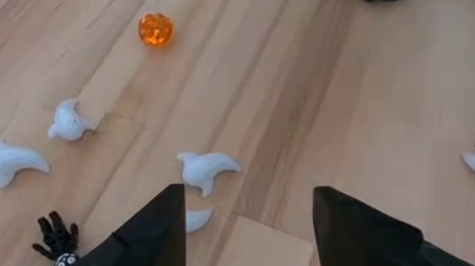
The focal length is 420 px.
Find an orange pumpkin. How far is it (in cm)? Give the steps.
Position in the image: (155, 27)
Edge pixels: (138, 30), (173, 30)
Span in the image = 173 - 138 = 35 px
Real span ≈ 2.3 cm
Distance from the camera = focal length * real span / span in the image = 420 * 2.3 / 35 = 27.6 cm
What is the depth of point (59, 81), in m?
0.26
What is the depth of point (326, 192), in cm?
10.4
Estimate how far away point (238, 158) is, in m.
0.24
